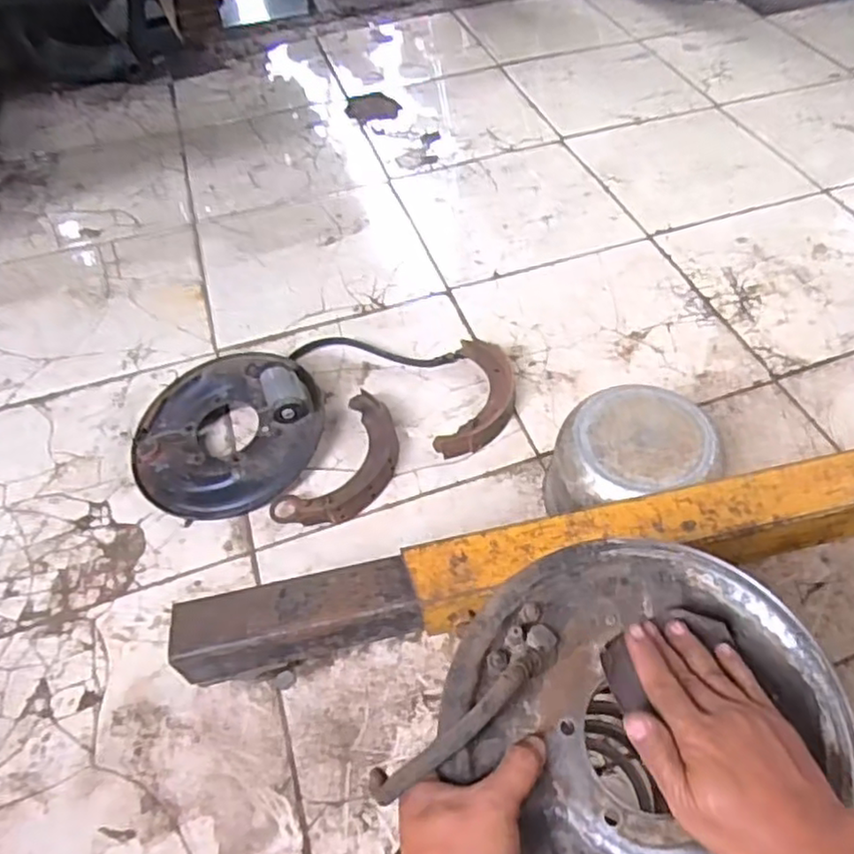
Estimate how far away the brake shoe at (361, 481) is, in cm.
96.3
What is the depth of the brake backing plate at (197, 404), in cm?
98.1
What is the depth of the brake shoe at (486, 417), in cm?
102.1
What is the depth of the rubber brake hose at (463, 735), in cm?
41.7
